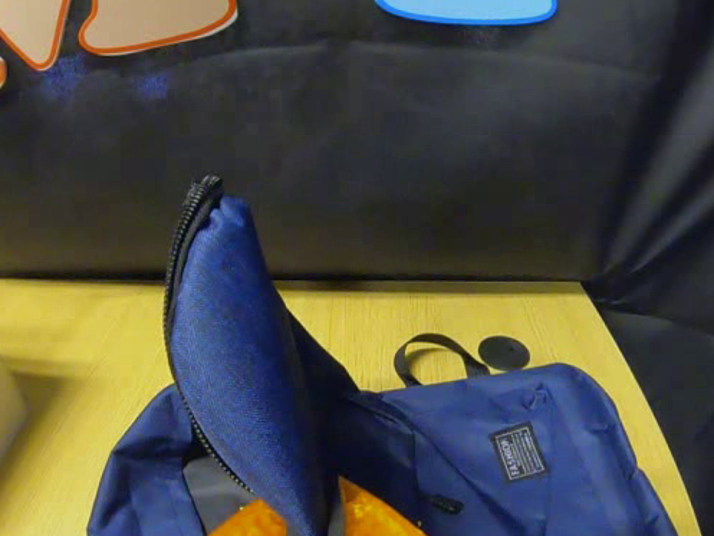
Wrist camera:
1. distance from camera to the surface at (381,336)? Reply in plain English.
Looks like 17.6in.
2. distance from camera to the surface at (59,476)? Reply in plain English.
Looks like 11.5in.
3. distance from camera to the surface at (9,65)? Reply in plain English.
Looks like 12.2in.
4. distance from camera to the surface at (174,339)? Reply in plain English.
Looks like 4.2in.
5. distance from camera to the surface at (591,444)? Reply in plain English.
Looks like 10.7in.
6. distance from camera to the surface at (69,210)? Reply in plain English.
Looks like 17.5in.
